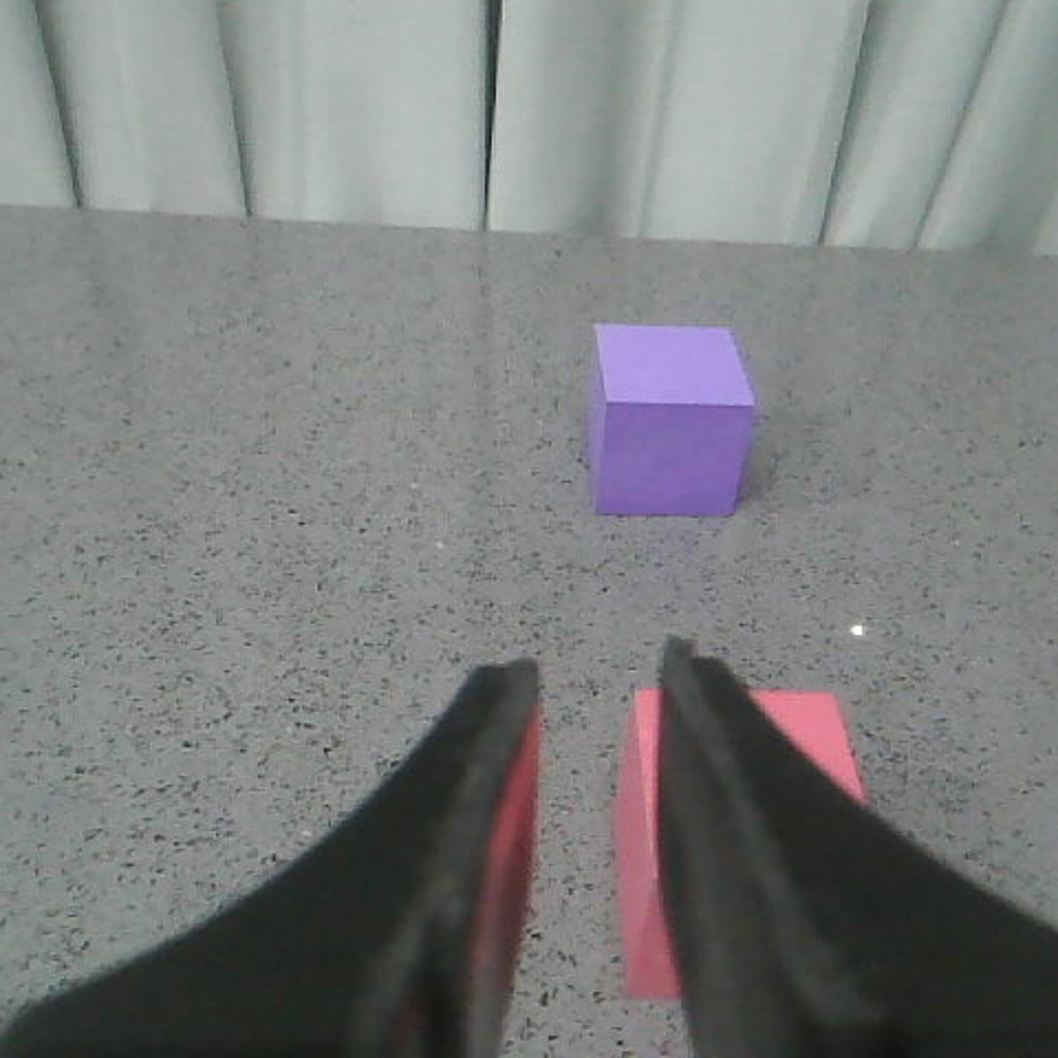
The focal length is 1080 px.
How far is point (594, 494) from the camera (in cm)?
46.3
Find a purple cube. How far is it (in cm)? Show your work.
Location: (668, 395)
Edges: (671, 327), (671, 514)
Size in pixels = 514 - 327 = 187 px
Real size ≈ 8.1 cm
Distance from the camera = focal length × real size / size in pixels = 1080 × 8.1 / 187 = 46.8 cm
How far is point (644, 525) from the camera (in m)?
0.458
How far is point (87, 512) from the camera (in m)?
0.439
